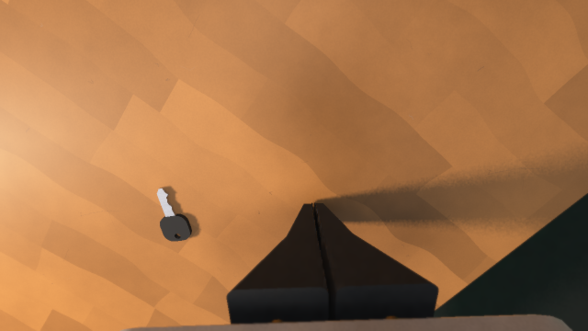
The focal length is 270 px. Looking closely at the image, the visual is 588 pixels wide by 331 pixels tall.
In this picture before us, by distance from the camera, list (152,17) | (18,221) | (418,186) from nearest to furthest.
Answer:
1. (152,17)
2. (418,186)
3. (18,221)

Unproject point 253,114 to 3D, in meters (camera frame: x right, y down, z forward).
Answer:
(-0.023, -0.028, 0.148)

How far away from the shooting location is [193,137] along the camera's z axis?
15.4cm

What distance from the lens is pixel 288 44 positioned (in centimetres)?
13.6

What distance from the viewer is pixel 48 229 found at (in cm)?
18.0

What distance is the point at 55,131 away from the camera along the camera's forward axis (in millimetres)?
157

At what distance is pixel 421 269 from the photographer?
17.7 centimetres

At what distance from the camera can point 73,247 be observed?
0.18m

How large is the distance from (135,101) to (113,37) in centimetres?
3.3

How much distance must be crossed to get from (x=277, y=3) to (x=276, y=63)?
1.08 inches

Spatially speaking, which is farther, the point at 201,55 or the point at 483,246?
the point at 483,246

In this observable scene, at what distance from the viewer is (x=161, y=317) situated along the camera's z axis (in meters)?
0.20

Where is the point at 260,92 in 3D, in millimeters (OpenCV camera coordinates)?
(-18, -39, 144)

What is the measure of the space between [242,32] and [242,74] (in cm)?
2.0

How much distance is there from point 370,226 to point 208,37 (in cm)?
14.1

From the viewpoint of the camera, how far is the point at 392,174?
0.16 m

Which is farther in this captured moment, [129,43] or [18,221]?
[18,221]

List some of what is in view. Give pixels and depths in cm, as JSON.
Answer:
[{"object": "key", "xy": [173, 220], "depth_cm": 17.0}]
